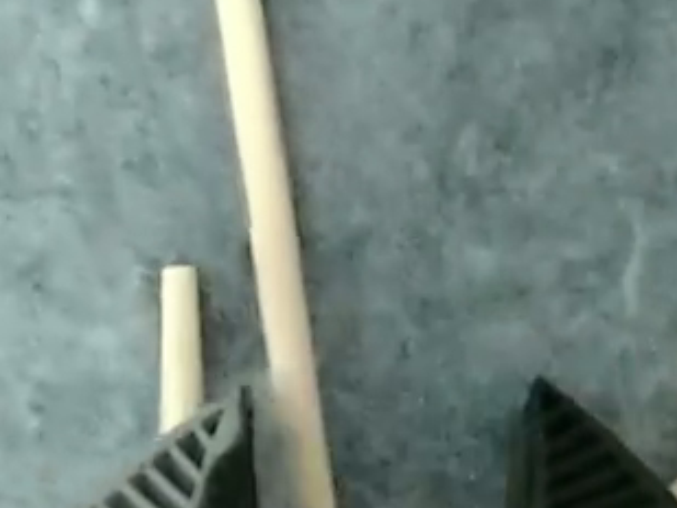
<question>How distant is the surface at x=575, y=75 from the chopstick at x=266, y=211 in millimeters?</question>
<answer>About 48 millimeters, straight-line.</answer>
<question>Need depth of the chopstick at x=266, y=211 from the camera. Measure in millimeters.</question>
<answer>144 millimeters.</answer>
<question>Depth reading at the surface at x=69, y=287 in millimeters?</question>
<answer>Somewhere near 151 millimeters.</answer>
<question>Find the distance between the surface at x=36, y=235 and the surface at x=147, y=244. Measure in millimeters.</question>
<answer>About 17 millimeters, straight-line.</answer>
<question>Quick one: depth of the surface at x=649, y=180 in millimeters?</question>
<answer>It's about 144 millimeters away.</answer>
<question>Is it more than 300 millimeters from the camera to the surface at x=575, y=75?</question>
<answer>No.</answer>
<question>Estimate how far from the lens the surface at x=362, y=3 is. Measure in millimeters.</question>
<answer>145 millimeters or so.</answer>
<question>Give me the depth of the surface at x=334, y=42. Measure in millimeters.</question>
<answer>146 millimeters.</answer>
